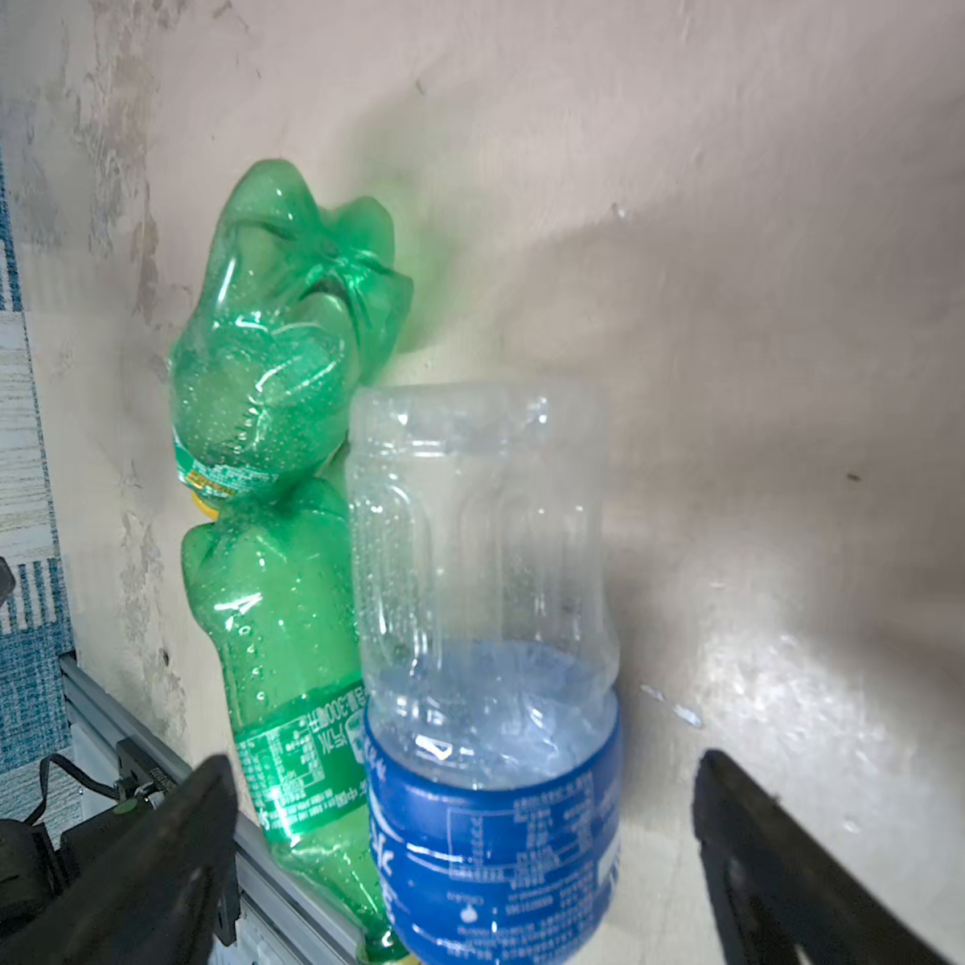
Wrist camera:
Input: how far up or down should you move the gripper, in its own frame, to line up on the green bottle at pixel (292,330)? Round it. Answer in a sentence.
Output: Go 2 inches up.
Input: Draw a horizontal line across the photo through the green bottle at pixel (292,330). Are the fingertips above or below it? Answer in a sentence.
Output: The fingertips appear below the green bottle at pixel (292,330) in the photo.
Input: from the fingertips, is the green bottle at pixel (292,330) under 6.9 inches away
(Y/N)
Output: Y.
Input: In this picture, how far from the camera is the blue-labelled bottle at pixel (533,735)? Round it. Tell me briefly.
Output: Around 4 inches.
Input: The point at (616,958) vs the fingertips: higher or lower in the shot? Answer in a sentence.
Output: The point at (616,958) is lower in the shot.
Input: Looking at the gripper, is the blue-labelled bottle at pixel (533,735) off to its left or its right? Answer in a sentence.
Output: I'm going with right.
